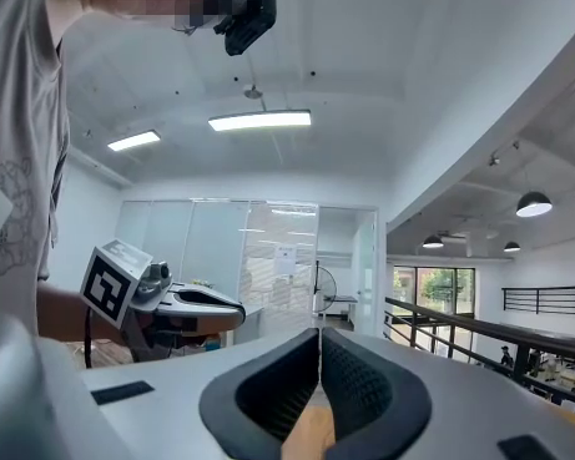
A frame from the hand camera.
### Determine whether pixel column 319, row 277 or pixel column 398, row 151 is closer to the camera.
pixel column 398, row 151

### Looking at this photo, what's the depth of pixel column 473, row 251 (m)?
roughly 3.40 meters

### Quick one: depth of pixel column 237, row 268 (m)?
roughly 2.85 meters

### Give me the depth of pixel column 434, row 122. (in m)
roughly 1.30 meters

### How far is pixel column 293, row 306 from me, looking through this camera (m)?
roughly 2.57 meters

